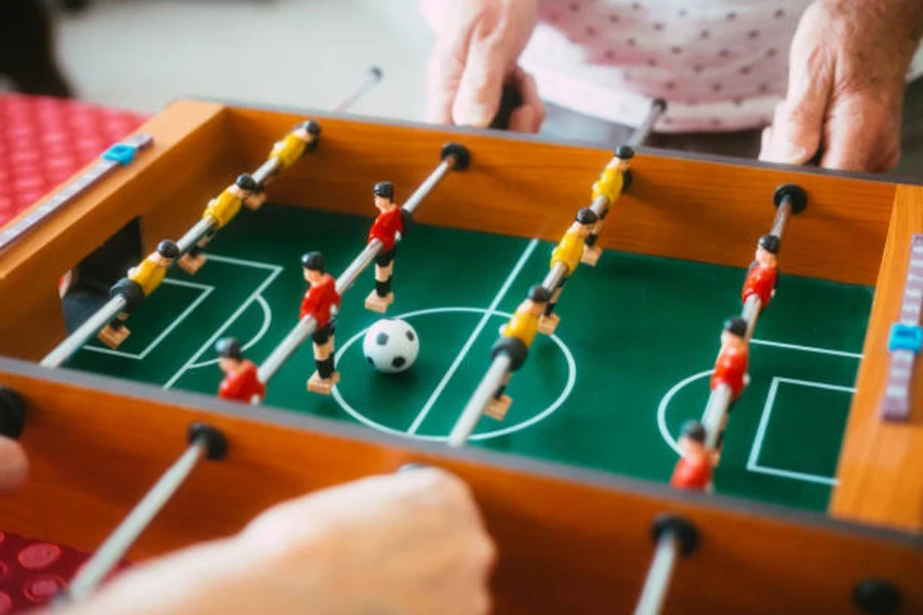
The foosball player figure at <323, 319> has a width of 0.016 m.
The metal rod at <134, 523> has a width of 0.008 m.
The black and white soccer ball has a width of 0.025 m.
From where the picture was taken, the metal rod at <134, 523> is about 0.601 m away.
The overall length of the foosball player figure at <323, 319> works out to 0.060 m.
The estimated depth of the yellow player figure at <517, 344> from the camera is 0.691 m.
